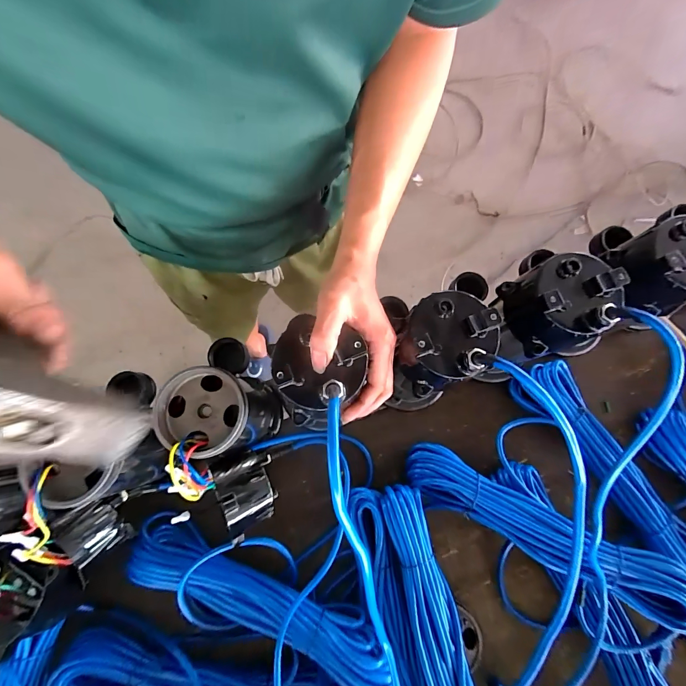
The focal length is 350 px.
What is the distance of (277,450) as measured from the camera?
0.485 metres

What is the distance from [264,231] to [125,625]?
0.539 metres

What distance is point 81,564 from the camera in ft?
1.248

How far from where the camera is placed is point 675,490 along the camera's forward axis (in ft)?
1.683

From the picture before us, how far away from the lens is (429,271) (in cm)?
147.7

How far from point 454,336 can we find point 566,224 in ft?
5.418

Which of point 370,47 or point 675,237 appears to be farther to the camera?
point 675,237

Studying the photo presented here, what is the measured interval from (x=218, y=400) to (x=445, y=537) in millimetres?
379

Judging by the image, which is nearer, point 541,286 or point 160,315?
point 541,286

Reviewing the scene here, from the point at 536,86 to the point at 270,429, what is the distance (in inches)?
86.50

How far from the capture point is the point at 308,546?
47.4 cm

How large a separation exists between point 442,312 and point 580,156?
187.0cm

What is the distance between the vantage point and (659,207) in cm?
152.9

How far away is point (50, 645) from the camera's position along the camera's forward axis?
433 millimetres

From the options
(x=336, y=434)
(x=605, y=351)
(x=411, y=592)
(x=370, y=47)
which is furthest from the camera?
(x=605, y=351)

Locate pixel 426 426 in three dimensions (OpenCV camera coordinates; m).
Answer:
(0.130, 0.131, 0.537)

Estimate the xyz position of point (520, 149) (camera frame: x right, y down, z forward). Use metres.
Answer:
(0.844, -0.916, 1.663)

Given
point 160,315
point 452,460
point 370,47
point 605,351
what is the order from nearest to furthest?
point 370,47
point 452,460
point 605,351
point 160,315

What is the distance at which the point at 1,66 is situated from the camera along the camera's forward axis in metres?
0.195

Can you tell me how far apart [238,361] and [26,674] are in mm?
436

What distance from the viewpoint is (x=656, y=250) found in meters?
0.351

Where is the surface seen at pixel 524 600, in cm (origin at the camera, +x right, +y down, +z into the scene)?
(25.8, 36.8, 49.3)

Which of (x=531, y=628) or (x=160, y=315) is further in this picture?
(x=160, y=315)
